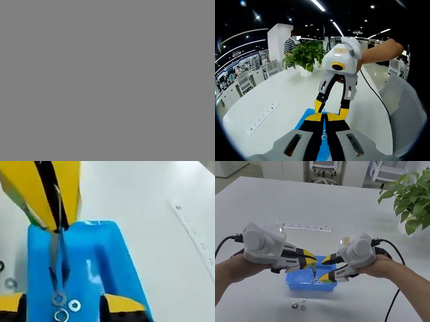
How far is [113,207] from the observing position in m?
0.35

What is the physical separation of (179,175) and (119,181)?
1.075ft

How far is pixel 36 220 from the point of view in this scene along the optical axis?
82 millimetres

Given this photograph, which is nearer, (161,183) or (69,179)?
(69,179)

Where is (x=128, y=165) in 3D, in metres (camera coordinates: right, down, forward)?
(0.077, -0.243, 0.517)

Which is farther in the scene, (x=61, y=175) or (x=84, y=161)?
(x=84, y=161)

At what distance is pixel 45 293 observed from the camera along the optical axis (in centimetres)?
20.2

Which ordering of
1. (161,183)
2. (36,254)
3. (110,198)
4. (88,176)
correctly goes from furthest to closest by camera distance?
(161,183) > (88,176) > (110,198) > (36,254)

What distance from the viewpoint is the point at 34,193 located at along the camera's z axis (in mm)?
78

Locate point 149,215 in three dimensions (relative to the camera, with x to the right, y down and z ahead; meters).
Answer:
(0.094, -0.055, 0.369)

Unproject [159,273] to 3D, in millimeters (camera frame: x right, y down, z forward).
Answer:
(88, 56, 277)

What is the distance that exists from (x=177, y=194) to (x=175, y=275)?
0.958 feet

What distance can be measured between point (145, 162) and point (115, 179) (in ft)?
0.79

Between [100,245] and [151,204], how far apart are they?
20.6cm

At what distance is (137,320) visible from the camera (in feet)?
0.28

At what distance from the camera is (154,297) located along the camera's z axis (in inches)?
9.71

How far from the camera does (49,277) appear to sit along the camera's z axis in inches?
8.54

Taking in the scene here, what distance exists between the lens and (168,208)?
0.41m

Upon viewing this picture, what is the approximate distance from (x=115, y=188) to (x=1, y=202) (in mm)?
262

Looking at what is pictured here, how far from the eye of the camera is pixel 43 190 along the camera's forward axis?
8.0cm

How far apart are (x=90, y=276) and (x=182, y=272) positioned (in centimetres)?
17.5

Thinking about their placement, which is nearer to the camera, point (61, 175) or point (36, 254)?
point (61, 175)

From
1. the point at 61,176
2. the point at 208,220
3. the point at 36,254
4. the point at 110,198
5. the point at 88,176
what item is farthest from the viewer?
the point at 208,220
